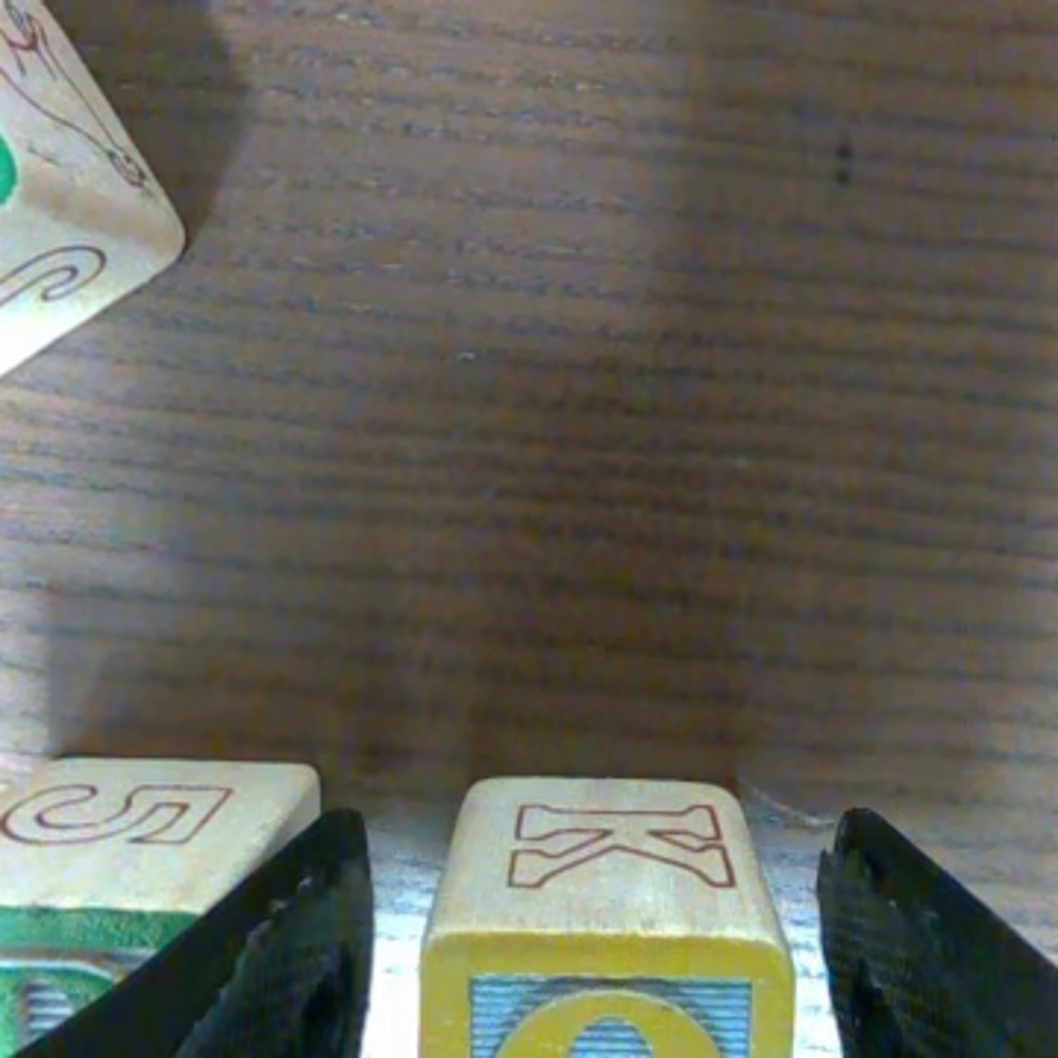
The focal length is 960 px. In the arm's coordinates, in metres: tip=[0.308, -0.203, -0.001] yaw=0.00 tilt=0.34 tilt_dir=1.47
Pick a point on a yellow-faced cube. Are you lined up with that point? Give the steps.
Yellow-faced cube: pixel (603, 938)
Going straight down, the gripper lands at: (580, 867)
Gap right in the image ~ 0.002 m
Gap up in the image ~ 0.005 m, after correcting for the viewing angle (in raw pixels, the point is below the landing spot)
Image right, in the arm's axes = (cos(yaw), sin(yaw)) = (cos(0.00), sin(0.00)) = (1.000, 0.000)
Image up, in the arm's axes = (-sin(yaw), cos(yaw)) = (0.000, 1.000)
Move = gap right * image right + gap up * image up = 0.002 * (1.000, 0.000) + 0.005 * (0.000, 1.000) = (0.002, 0.005) m
Goal = tip + move = (0.308, -0.203) + (0.002, 0.005) = (0.310, -0.198) m
Distance to move = sqrt(0.002**2 + 0.005**2) = 0.005 m
Lined up (within 0.02 m)? 0.005 < 0.02, so yes
